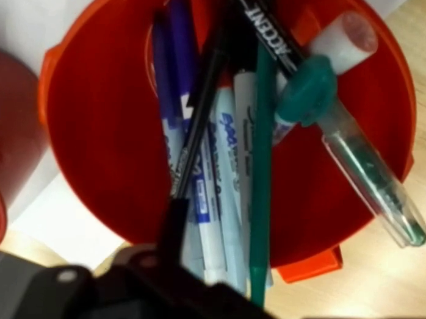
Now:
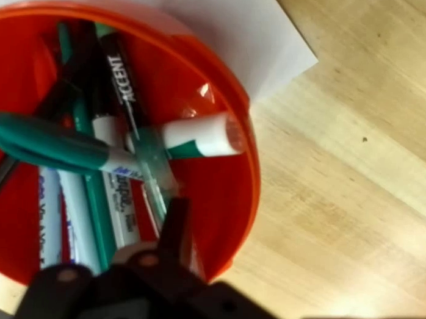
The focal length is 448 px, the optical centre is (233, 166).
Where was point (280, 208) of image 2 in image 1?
hidden
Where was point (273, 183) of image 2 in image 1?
hidden
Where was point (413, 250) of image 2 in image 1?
out of view
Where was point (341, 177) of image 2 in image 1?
out of view
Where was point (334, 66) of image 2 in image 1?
out of view
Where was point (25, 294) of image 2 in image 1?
on the gripper
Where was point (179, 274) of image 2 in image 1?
on the gripper
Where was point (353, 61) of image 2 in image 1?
out of view
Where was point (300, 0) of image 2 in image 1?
out of view
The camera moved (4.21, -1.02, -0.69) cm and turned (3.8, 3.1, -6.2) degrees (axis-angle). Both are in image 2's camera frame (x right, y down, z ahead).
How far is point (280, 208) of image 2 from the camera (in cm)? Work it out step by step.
In image 1: hidden, so can't triangulate
Estimated depth ~ 27.5 cm
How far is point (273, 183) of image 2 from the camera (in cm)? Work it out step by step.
In image 1: hidden, so can't triangulate
Estimated depth ~ 26.5 cm
